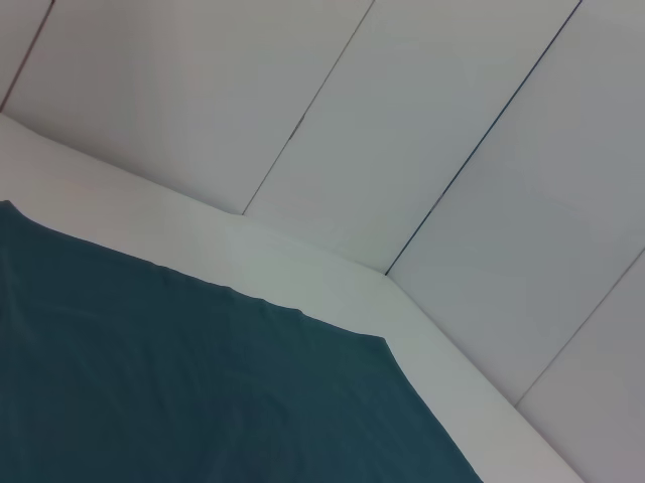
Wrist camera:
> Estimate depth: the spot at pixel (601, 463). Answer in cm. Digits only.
90.9
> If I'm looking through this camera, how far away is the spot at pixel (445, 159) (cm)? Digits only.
121.0
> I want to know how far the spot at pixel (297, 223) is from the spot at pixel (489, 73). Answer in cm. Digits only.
44.9
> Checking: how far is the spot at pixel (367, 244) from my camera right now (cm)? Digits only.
123.6
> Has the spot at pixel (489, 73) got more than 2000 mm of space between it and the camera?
no
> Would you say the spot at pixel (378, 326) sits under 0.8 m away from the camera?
no
